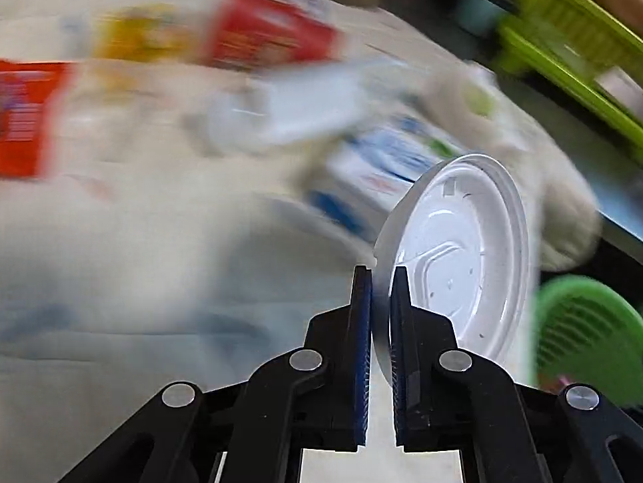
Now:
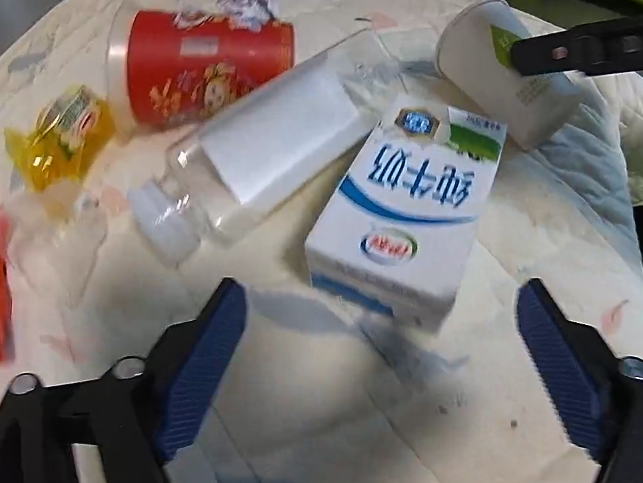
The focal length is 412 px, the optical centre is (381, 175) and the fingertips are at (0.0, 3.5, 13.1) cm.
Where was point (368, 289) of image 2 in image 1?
[362, 209]
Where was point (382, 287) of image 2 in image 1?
[372, 208]
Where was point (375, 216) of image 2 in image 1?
[375, 168]
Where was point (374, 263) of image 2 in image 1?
[372, 192]
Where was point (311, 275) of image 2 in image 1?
[314, 195]
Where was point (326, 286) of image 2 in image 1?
[324, 205]
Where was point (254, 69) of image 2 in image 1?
[307, 51]
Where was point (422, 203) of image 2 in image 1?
[410, 171]
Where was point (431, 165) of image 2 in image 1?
[420, 154]
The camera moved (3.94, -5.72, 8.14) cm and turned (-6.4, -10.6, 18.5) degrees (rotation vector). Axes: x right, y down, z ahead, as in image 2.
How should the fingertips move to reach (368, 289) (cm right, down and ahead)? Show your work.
In image 1: (362, 209)
Lens distortion: small
Without the rotation = (362, 209) rotated by (6.4, 10.6, -18.5) degrees = (442, 156)
Parallax in y = 156 − 289 = -133 px
Pixels from centre = 156 − 175 = -19 px
Depth = (focal length × move down − pixels from centre × move ahead) ÷ parallax = (412 × (-5.72) − (-19) × 8.14) ÷ (-133) = (-2356.64 − (-154.66)) ÷ (-133) = -2201.98 ÷ (-133) = 16.6 cm
Right of the camera = (x − centre x) × depth ÷ focal length = (368 − 381) × 16.6 ÷ 412 = -0.5 cm
Down from the camera = (y − centre y) × depth ÷ focal length = (289 − 175) × 16.6 ÷ 412 = 4.6 cm
Offset = (right, down, depth) − fingertips = (-0.5, 4.6, 16.6) − (0.0, 3.5, 13.1) = (-0.5, 1.1, 3.5) cm
Between the fingers? no
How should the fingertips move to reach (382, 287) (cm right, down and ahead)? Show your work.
In image 1: (372, 208)
Lens distortion: small
Without the rotation = (372, 208) rotated by (6.4, 10.6, -18.5) degrees = (451, 152)
Parallax in y = 152 − 287 = -135 px
Pixels from centre = 152 − 175 = -23 px
Depth = (focal length × move down − pixels from centre × move ahead) ÷ parallax = (412 × (-5.72) − (-23) × 8.14) ÷ (-135) = (-2356.64 − (-187.22)) ÷ (-135) = -2169.42 ÷ (-135) = 16.1 cm
Right of the camera = (x − centre x) × depth ÷ focal length = (382 − 381) × 16.1 ÷ 412 = 0.0 cm
Down from the camera = (y − centre y) × depth ÷ focal length = (287 − 175) × 16.1 ÷ 412 = 4.4 cm
Offset = (right, down, depth) − fingertips = (0.0, 4.4, 16.1) − (0.0, 3.5, 13.1) = (0.0, 0.9, 3.0) cm
Between the fingers? no
